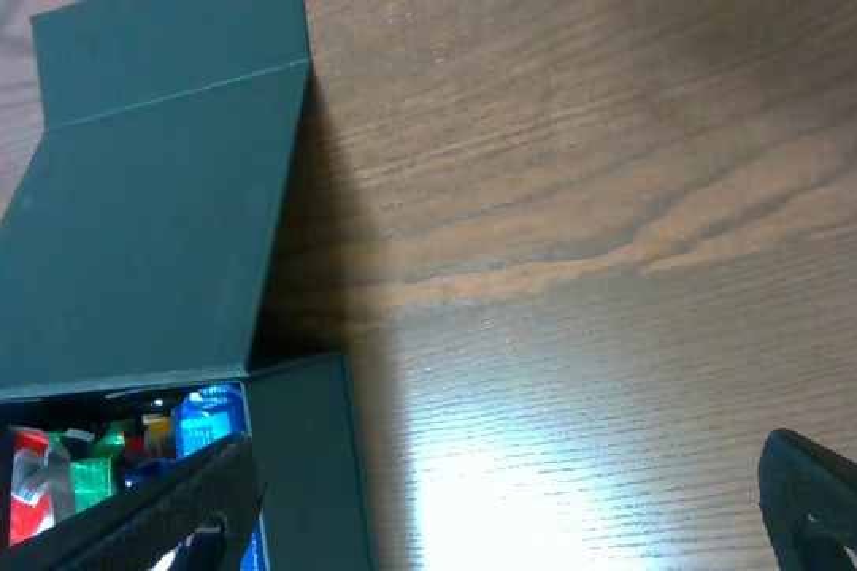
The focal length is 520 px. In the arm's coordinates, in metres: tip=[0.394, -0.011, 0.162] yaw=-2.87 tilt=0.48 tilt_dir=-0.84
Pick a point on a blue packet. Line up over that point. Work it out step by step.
Blue packet: pixel (208, 417)
Where the gripper would land: (580, 352)
Offset right in the picture ≈ -0.153 m
Offset up in the picture ≈ -0.024 m
Picture right, in the arm's axes = (cos(yaw), sin(yaw)) = (cos(-2.87), sin(-2.87)) = (-0.963, -0.268)
Picture up, in the arm's axes = (-sin(yaw), cos(yaw)) = (0.268, -0.963)
Move = offset right · picture right + offset up · picture up = -0.153 · (-0.963, -0.268) + (-0.024) · (0.268, -0.963) = (0.141, 0.064) m
Target = tip + move = (0.394, -0.011) + (0.141, 0.064) = (0.535, 0.053) m
Distance to move = √(0.141² + 0.064²) = 0.155 m
Lined up before moving (within 0.02 m)? 0.155 ≥ 0.02, so no
